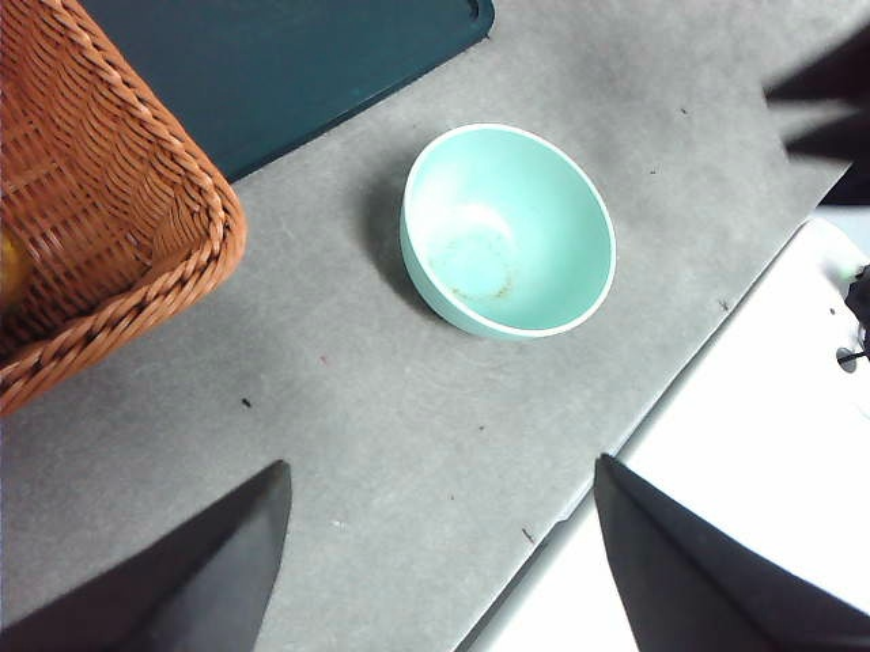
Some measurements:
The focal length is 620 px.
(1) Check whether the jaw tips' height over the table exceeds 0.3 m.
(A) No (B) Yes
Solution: A
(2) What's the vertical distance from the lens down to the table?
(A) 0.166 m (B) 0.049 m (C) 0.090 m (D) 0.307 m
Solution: D
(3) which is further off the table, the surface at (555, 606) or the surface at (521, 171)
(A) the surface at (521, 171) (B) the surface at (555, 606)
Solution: A
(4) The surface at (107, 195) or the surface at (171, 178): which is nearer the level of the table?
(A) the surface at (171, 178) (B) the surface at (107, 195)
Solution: B
